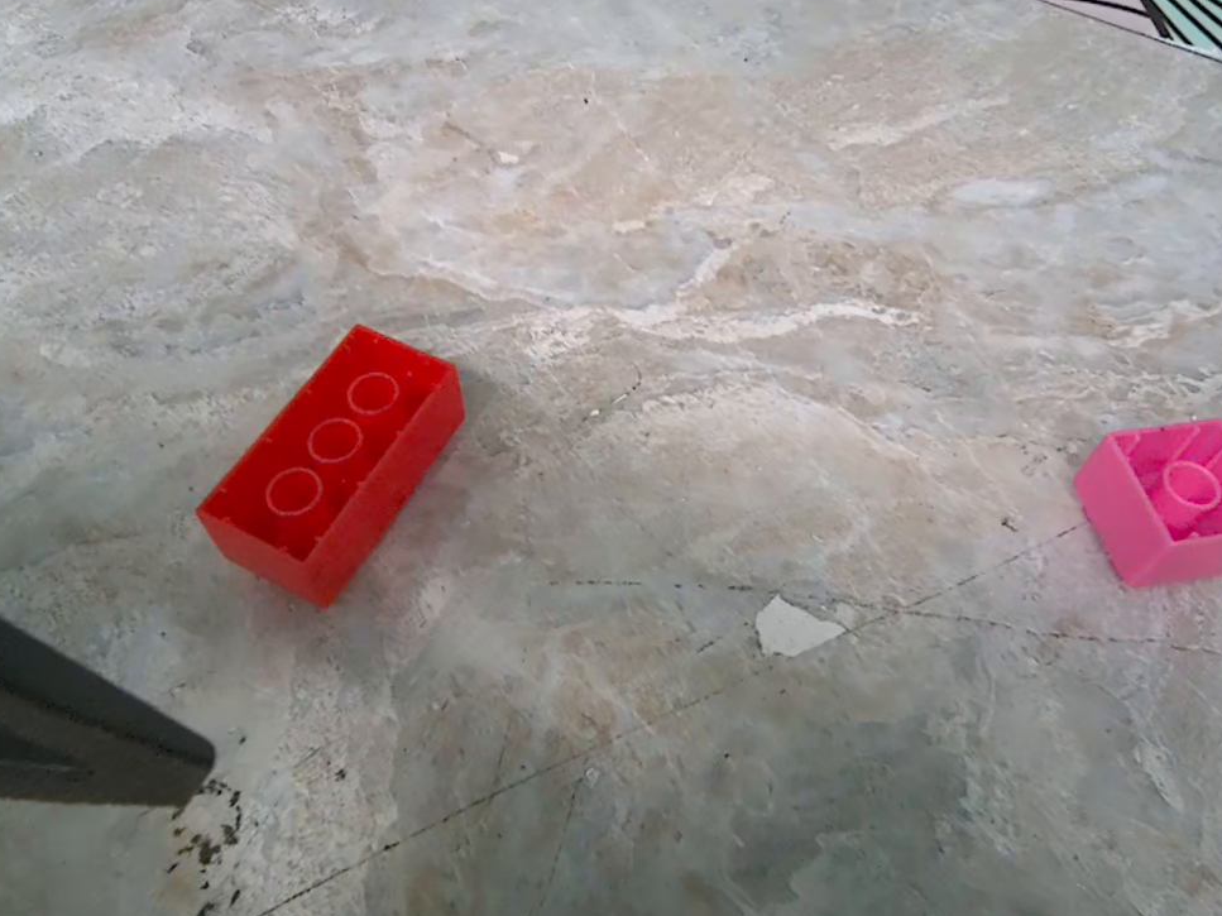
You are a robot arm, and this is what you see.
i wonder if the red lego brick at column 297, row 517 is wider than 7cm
no

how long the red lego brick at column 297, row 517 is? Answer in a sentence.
The estimated length of the red lego brick at column 297, row 517 is 6.6cm.

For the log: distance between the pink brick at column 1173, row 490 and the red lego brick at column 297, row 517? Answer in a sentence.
The pink brick at column 1173, row 490 and the red lego brick at column 297, row 517 sit about 20.7cm from each other.

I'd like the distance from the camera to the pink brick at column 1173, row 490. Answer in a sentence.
The distance from the camera to the pink brick at column 1173, row 490 is 20.5cm.

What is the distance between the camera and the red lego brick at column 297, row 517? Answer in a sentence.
Measured from the camera, the red lego brick at column 297, row 517 is 19.5cm away.

